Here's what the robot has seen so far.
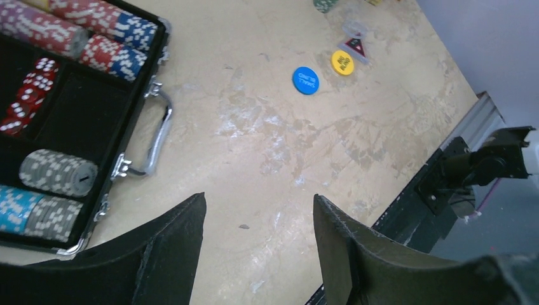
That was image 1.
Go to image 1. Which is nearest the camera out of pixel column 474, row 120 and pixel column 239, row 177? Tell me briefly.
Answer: That would be pixel column 239, row 177.
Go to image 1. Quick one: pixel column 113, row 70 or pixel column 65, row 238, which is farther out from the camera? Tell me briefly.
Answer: pixel column 113, row 70
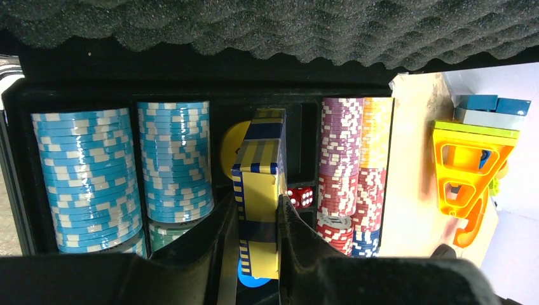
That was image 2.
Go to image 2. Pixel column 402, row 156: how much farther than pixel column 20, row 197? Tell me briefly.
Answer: By about 10.1 in.
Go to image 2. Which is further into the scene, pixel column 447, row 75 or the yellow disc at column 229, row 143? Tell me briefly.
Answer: Pixel column 447, row 75, I'd say.
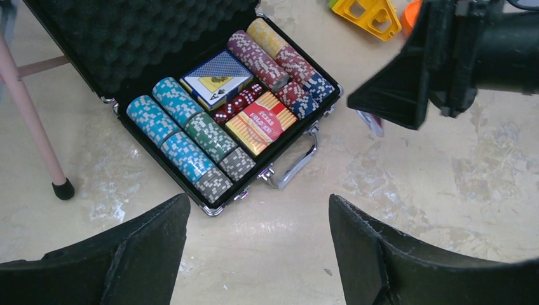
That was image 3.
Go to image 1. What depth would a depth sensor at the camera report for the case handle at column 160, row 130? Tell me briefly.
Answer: I'd say 13.6 in.
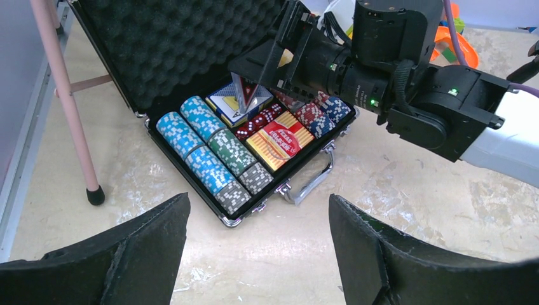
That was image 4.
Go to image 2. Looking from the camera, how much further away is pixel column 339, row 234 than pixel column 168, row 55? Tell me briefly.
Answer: That's about 4.4 in.
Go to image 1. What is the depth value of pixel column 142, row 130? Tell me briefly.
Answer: Somewhere near 13.6 in.
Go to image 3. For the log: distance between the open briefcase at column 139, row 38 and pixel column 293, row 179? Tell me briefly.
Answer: Roughly 11.2 in in a straight line.
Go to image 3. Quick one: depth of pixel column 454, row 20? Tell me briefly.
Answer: It's 7.6 in away.
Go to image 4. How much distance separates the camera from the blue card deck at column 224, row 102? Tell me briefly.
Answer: The depth is 17.3 in.
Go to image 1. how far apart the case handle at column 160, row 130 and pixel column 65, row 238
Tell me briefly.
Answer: It comes to 6.0 in.
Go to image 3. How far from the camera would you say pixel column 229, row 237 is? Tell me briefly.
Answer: Approximately 15.0 in.
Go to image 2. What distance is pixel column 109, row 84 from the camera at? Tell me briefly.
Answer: It's 5.1 in away.
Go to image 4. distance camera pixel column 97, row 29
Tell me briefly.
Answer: Maybe 10.6 in.
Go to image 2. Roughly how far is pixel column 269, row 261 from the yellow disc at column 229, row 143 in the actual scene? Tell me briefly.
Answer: Straight line: 3.1 in.
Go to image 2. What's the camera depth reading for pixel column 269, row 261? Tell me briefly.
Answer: That's 5.4 in.
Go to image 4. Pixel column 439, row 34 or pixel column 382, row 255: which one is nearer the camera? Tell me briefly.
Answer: I'd say pixel column 382, row 255.
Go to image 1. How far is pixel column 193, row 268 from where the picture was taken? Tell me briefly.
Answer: Around 4.8 in.
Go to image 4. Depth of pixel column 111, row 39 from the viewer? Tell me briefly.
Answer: Estimated at 11.3 in.
